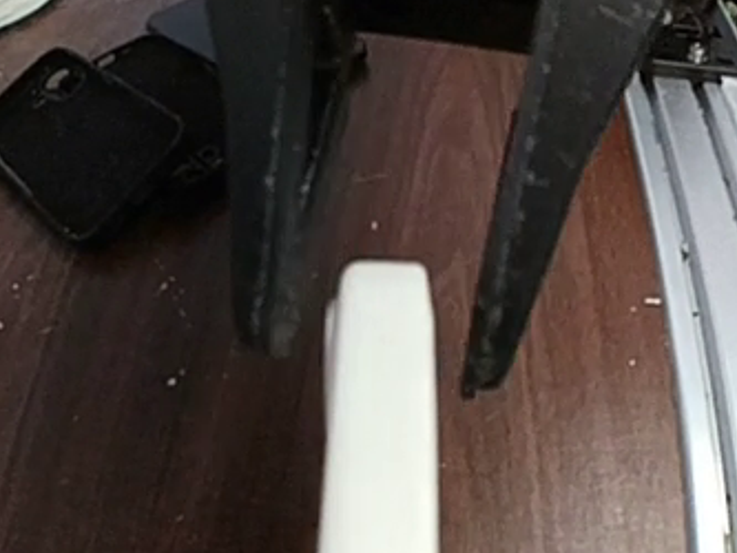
Question: closer to camera: the spot at pixel 448,551 or the spot at pixel 138,204?
[A] the spot at pixel 138,204
[B] the spot at pixel 448,551
Answer: [B] the spot at pixel 448,551

Question: how far apart the spot at pixel 388,348 and the spot at pixel 91,259
[A] 25.7 cm
[B] 42.1 cm
Answer: [A] 25.7 cm

Question: Based on this photo, what's the distance between the spot at pixel 448,551 and the spot at pixel 138,204?
[A] 76.9 cm
[B] 39.1 cm
[C] 19.9 cm
[D] 151.3 cm
Answer: [C] 19.9 cm

